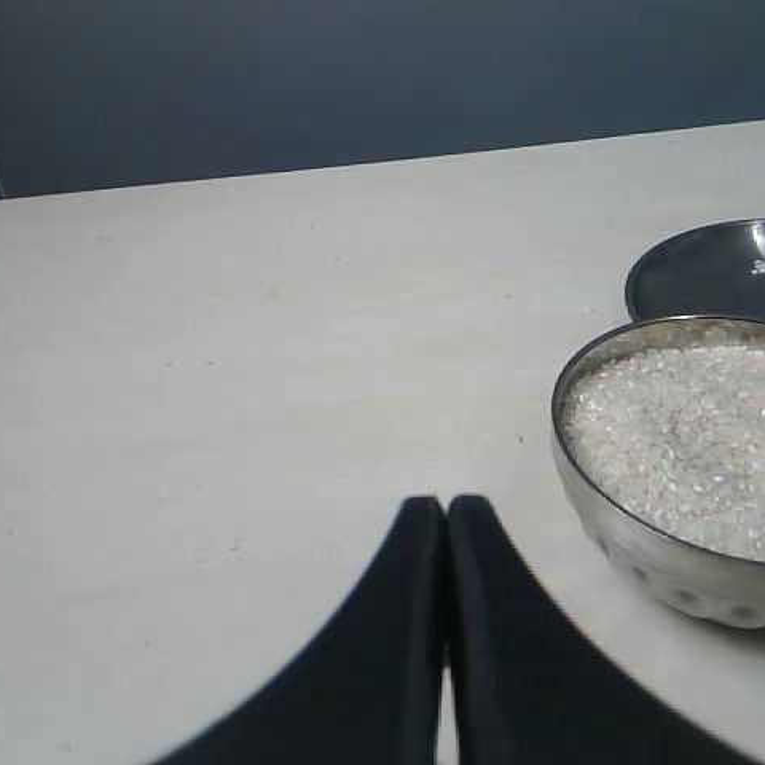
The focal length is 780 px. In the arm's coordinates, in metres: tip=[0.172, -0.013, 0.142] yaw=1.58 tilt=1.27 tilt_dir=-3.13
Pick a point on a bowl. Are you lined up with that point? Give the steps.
Bowl: pixel (725, 582)
Going straight down, the gripper lands: below the picture
Gap right in the picture ≈ 0.087 m
Gap up in the picture ≈ 0.071 m
Picture right, in the arm's axes = (cos(yaw), sin(yaw)) = (cos(1.58), sin(1.58)) = (-0.009, 1.000)
Picture up, in the arm's axes = (-sin(yaw), cos(yaw)) = (-1.000, -0.009)
Move = gap right · picture right + gap up · picture up = 0.087 · (-0.009, 1.000) + 0.071 · (-1.000, -0.009) = (-0.072, 0.086) m
Target = tip + move = (0.172, -0.013) + (-0.072, 0.086) = (0.100, 0.073) m
Distance to move = √((-0.072)² + 0.086²) = 0.112 m
Lined up (within 0.02 m)? 0.112 ≥ 0.02, so no
